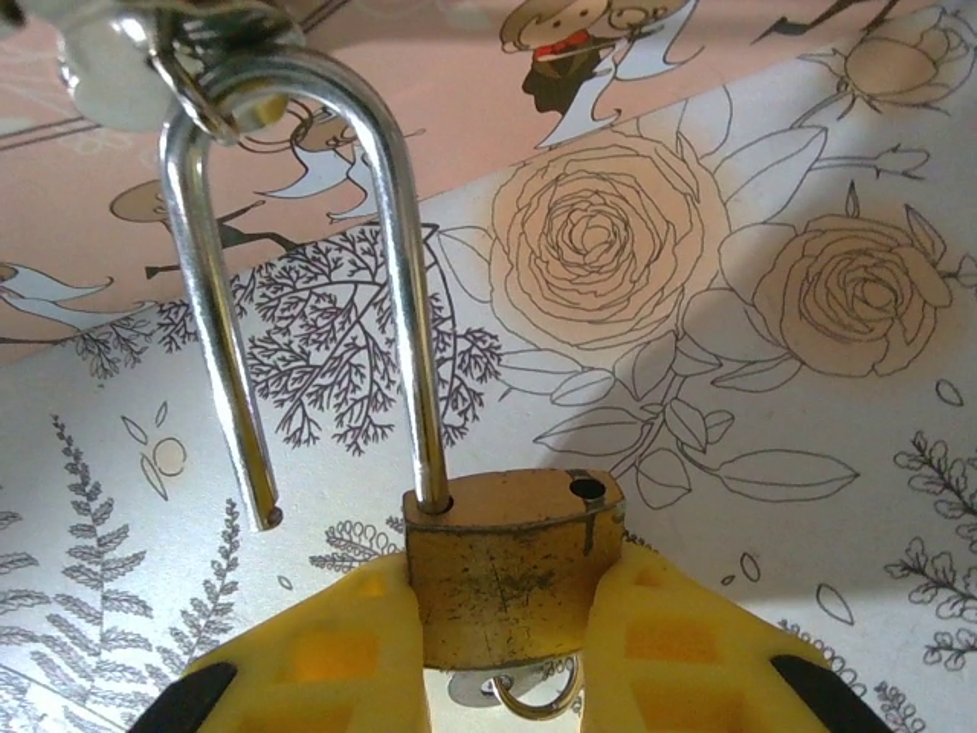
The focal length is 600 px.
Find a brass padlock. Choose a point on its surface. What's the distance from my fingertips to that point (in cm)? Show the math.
Where the fingertips would meet: at (500, 593), depth ≈ 9.3 cm
Brass padlock: at (504, 558), depth ≈ 8.2 cm
Ahead = object depth - fingertip depth = 8.2 - 9.3 = -1.1 cm
Right of the fingertips ≈ 0.0 cm
Down from the fingertips ≈ -0.9 cm
Distance = √(ahead² + right² + down²) = √((-1.1)² + 0.0² + (-0.9)²) = 1.4 cm
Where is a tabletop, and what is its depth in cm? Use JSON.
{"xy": [764, 460], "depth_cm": 9.5}
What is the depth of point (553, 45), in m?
0.079
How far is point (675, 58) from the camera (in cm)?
9.0
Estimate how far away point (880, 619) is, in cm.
9.0
